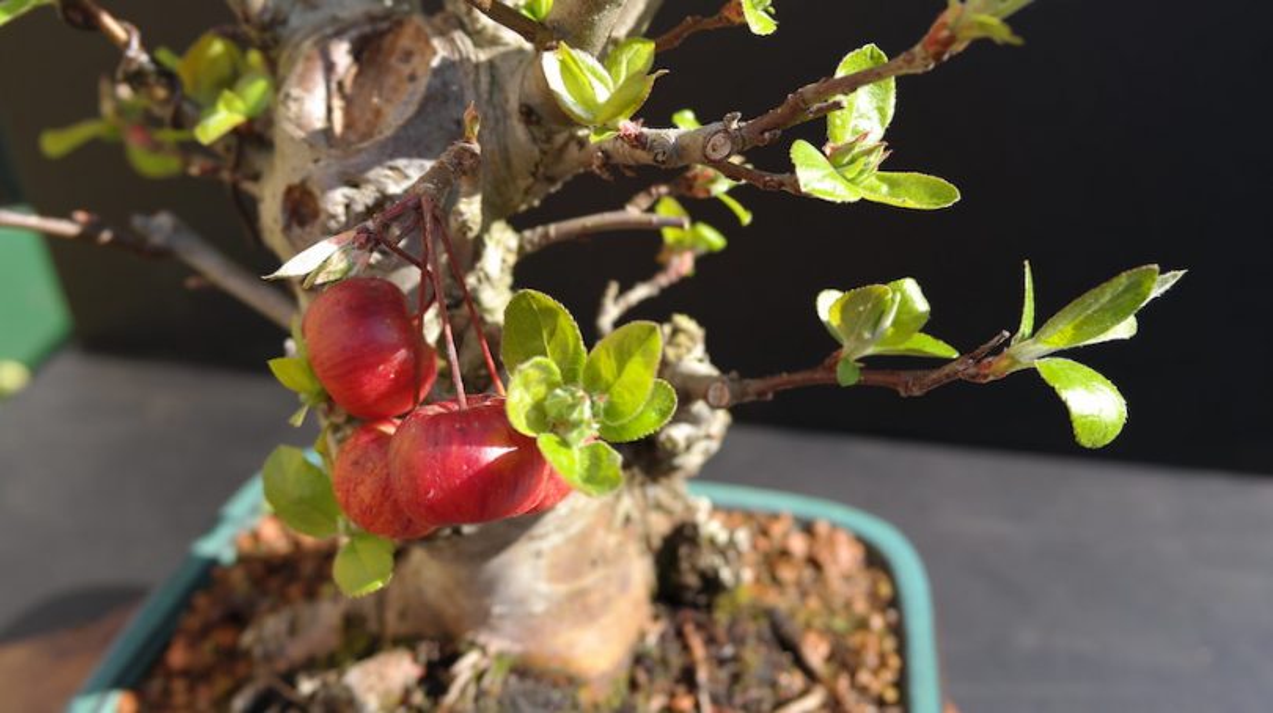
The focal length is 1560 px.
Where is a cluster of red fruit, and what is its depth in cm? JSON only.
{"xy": [409, 435], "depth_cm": 19.6}
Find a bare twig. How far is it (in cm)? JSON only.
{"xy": [827, 376], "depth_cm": 22.3}
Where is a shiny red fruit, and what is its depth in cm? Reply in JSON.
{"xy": [467, 465], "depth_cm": 19.3}
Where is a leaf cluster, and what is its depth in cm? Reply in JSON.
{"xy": [582, 388], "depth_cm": 20.4}
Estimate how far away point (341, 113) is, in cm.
24.3
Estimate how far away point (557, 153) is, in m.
0.236
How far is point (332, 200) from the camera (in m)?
0.236
